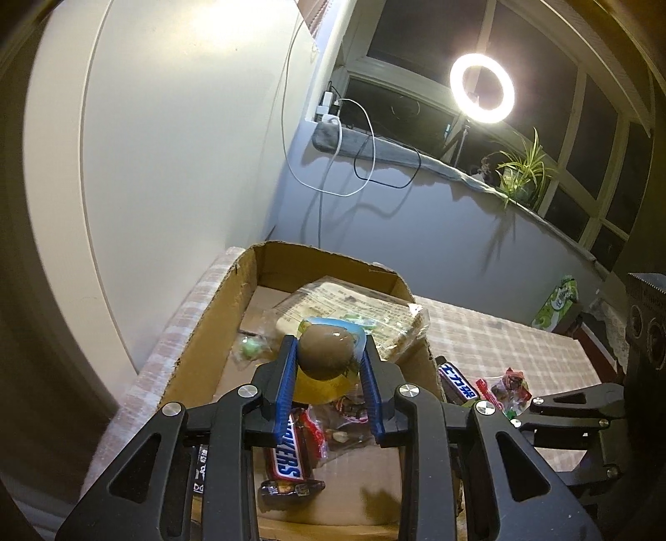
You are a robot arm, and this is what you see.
Prompt: In image terms, which way, right or left, should the gripper shift to go from the round brown snack over to the potted spider plant?
Response: Right

Prompt: If the round brown snack slid steadily leftward across the picture while the potted spider plant stayed put, would their side-to-side gap shrink at first?
Response: No

Prompt: With view-space z negative in front of the camera, would the round brown snack or the potted spider plant have a z of greater magnitude? Answer the round brown snack or the potted spider plant.
Response: The potted spider plant

Prompt: Would a student be correct in claiming the camera is closer to the potted spider plant than to the round brown snack?
Response: No

